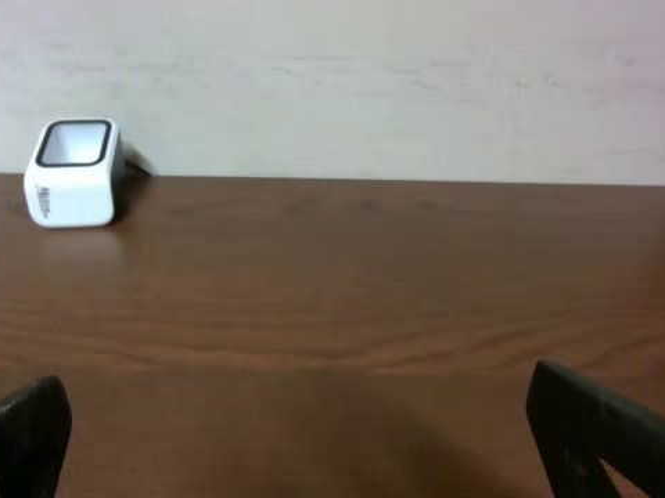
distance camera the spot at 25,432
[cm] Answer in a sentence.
Relative to the camera, the spot at 25,432 sits at a depth of 7.3 cm.
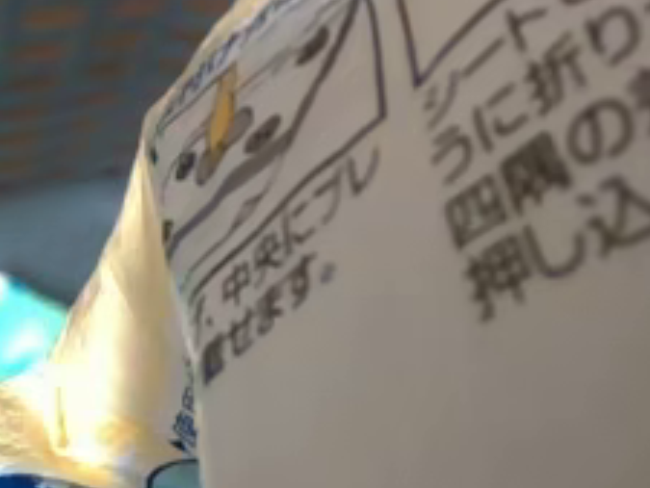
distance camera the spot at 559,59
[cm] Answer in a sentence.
Relative to the camera, the spot at 559,59 sits at a depth of 6.0 cm.
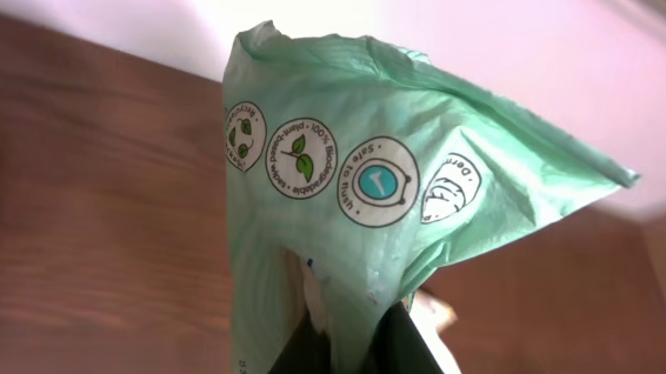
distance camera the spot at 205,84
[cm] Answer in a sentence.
Relative to the camera, the spot at 205,84 sits at a depth of 56.9 cm.
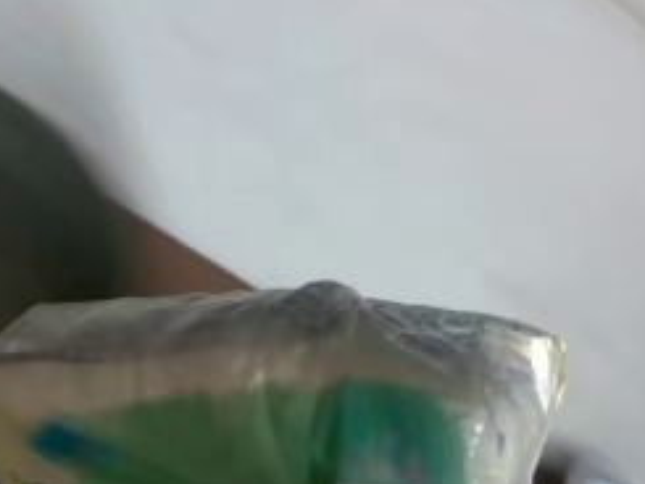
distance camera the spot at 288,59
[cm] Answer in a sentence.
Relative to the camera, the spot at 288,59 sits at a depth of 53.9 cm.
